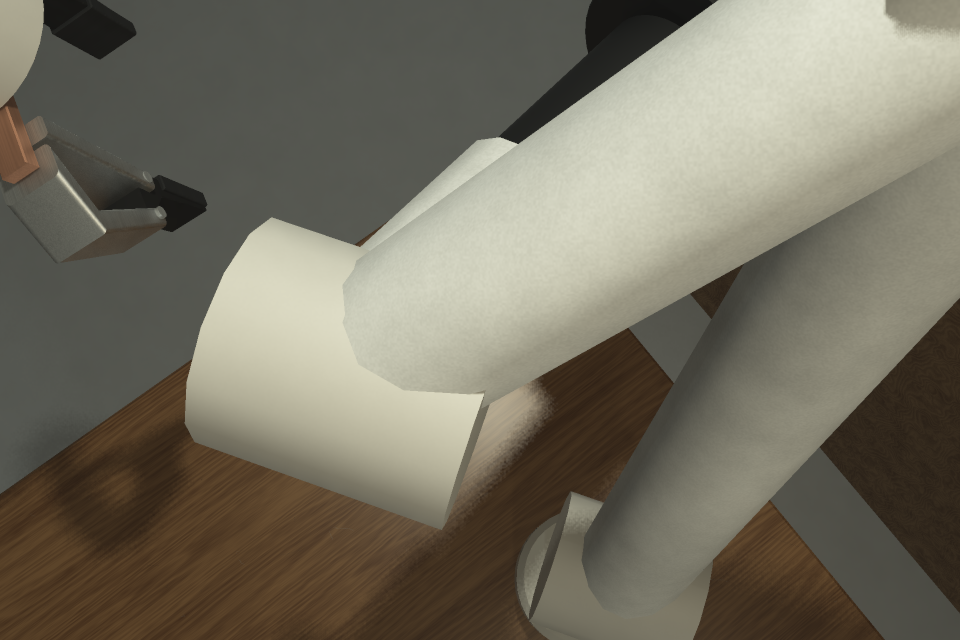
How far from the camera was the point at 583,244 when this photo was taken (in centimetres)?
19.5

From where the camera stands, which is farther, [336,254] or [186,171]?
[186,171]

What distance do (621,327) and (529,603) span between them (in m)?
0.395

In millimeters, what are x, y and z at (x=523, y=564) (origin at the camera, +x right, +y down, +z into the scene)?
(25, 142, 580)

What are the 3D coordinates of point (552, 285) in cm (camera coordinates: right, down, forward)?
(1.5, -0.7, 20.1)

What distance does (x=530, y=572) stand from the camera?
1.894 feet

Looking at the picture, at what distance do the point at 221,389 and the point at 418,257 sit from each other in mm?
56

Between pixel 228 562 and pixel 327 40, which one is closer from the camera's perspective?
pixel 228 562

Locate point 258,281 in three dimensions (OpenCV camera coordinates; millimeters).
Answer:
(-51, -9, 231)

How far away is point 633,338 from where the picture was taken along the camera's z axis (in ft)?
2.129

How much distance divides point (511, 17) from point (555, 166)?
1.442 metres

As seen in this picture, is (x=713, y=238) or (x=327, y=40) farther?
(x=327, y=40)

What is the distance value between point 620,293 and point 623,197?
0.021 metres

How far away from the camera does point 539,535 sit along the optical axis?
0.583 metres

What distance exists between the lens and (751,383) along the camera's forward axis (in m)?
0.267

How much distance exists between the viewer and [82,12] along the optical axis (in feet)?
1.298

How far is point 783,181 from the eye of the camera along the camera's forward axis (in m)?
0.178

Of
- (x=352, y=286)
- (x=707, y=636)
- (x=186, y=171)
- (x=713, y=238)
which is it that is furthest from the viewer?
(x=186, y=171)

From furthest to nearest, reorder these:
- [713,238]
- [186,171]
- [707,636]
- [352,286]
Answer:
[186,171] → [707,636] → [352,286] → [713,238]

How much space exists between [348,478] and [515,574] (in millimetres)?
383

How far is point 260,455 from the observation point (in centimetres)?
24.2

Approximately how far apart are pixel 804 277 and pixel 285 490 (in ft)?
1.483

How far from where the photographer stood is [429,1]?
157.3 cm
